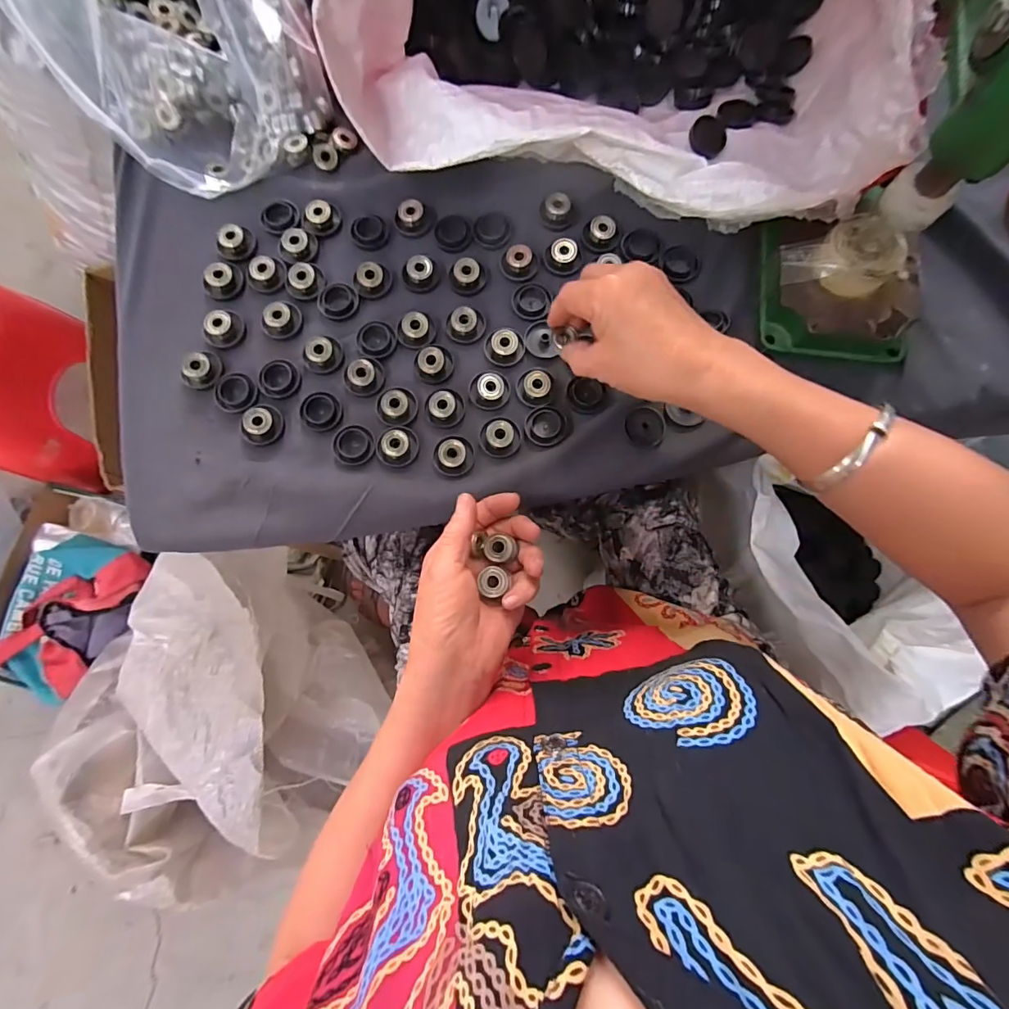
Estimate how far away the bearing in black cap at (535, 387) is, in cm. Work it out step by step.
Endpoints: (535, 368), (535, 406)
True size ~ 3.1 cm
Apparent size = 406 - 368 = 38 px
Focal length ~ 470 px
Depth = focal length * true size / apparent size = 470 * 3.1 / 38 = 38.3 cm
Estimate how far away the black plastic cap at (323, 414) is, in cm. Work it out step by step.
Endpoints: (300, 412), (341, 412)
True size ~ 3.4 cm
Apparent size = 341 - 300 = 41 px
Depth = focal length * true size / apparent size = 470 * 3.4 / 41 = 39.0 cm
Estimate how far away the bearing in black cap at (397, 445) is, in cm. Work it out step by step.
Endpoints: (377, 447), (417, 447)
True size ~ 3.3 cm
Apparent size = 417 - 377 = 40 px
Depth = focal length * true size / apparent size = 470 * 3.3 / 40 = 38.8 cm
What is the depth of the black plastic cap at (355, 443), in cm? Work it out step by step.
Endpoints: (332, 446), (374, 446)
True size ~ 3.3 cm
Apparent size = 374 - 332 = 42 px
Depth = focal length * true size / apparent size = 470 * 3.3 / 42 = 36.9 cm
